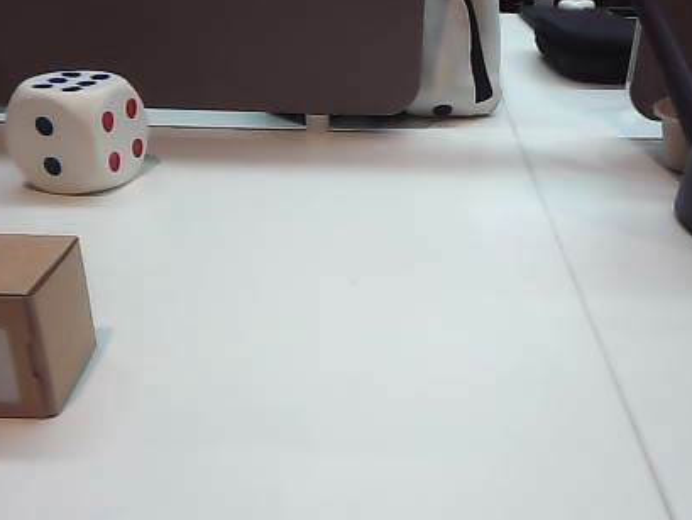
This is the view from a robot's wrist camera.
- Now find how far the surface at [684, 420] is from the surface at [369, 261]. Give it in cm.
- 22.5 centimeters
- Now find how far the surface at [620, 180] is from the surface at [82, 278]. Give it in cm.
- 45.7 centimeters
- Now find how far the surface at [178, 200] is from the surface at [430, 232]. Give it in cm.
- 20.4 centimeters
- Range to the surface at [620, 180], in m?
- 0.658 meters
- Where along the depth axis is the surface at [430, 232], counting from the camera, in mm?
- 560 millimeters
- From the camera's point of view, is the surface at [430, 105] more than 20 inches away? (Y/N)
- Y
